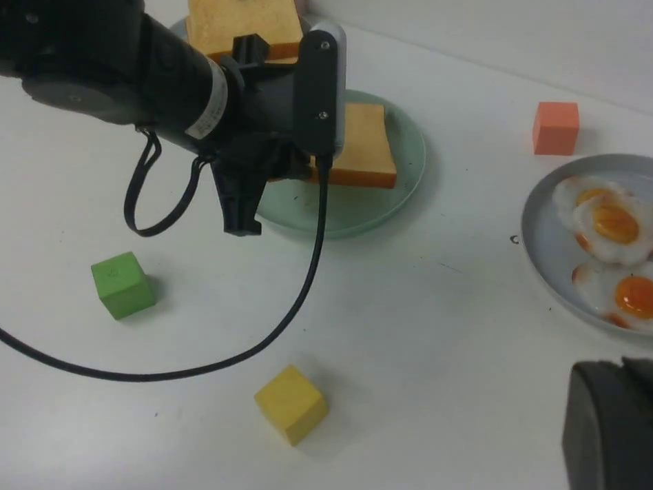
Operator: From the camera, how far is pixel column 386, row 344? No need to be exact.
Robot: About 19 in.
Operator: From the camera, how far is pixel column 171, row 138? No need to be exact.
Robot: About 16 in.
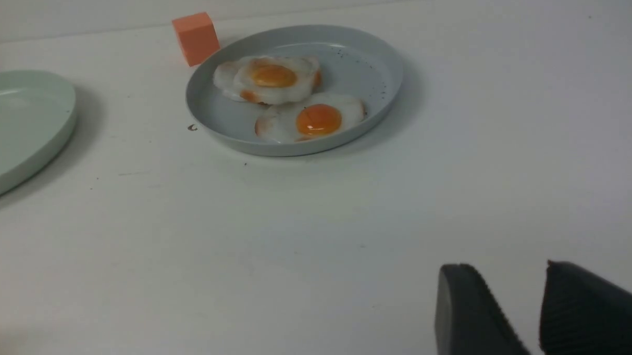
Operator: From the camera, how far is pixel column 612, row 223? No need to be exact.
Robot: About 11 in.
Operator: From the camera, how far is pixel column 339, row 38? No need to be exact.
Robot: About 19 in.
